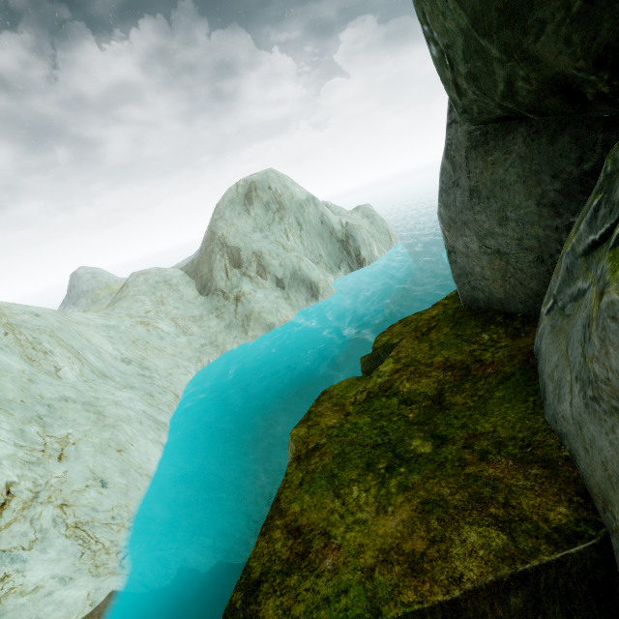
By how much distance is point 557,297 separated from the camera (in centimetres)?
296

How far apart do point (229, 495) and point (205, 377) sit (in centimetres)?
934

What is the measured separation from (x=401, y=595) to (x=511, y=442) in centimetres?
162

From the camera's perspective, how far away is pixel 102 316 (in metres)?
22.5

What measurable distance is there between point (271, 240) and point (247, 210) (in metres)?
4.49

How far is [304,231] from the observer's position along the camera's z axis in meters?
34.4

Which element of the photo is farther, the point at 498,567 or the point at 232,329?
the point at 232,329

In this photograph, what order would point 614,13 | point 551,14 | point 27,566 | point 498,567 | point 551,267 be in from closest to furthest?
point 614,13 < point 551,14 < point 498,567 < point 551,267 < point 27,566

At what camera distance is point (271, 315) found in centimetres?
2695

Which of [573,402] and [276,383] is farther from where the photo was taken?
[276,383]

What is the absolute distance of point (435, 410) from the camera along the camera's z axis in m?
3.81

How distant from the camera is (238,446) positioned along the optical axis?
19.5 m

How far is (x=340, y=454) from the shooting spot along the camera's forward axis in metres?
3.92

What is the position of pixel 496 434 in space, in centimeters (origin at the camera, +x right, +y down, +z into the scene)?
(184, 123, 305)

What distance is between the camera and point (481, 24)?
7.17ft

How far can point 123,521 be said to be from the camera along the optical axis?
11.9 metres

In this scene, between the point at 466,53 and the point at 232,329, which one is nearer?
the point at 466,53

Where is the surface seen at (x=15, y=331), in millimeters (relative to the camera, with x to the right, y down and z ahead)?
(-14064, 1043, 14828)

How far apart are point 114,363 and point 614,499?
22.0 m

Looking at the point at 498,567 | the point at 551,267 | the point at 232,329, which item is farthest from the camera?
the point at 232,329

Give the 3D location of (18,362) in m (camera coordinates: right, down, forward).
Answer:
(-13.10, 2.38, 13.95)

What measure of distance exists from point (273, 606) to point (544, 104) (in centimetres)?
442

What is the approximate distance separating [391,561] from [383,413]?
2011 millimetres
